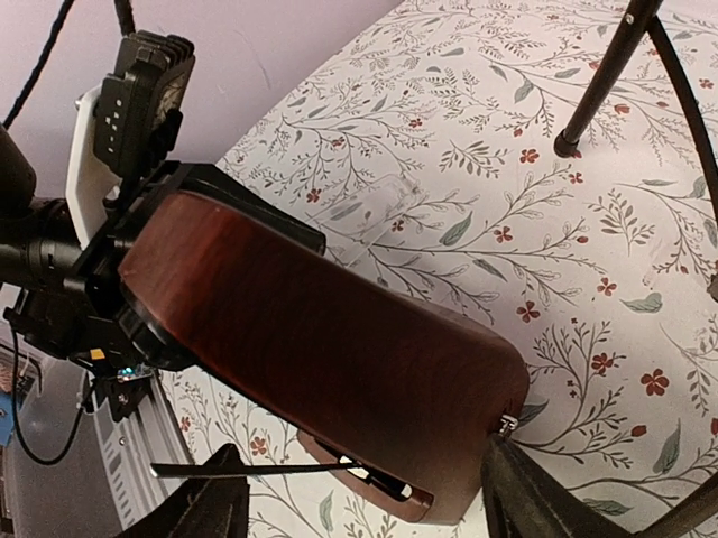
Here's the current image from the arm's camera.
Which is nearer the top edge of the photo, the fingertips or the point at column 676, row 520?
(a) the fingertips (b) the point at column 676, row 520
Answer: a
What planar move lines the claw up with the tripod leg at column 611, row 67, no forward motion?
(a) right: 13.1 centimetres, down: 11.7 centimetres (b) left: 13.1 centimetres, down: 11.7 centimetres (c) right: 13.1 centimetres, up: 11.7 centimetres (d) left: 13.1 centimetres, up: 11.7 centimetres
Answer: c
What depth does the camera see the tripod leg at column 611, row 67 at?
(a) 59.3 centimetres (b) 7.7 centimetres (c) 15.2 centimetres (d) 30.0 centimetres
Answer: c
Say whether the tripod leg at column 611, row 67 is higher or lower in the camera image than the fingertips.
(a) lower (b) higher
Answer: b
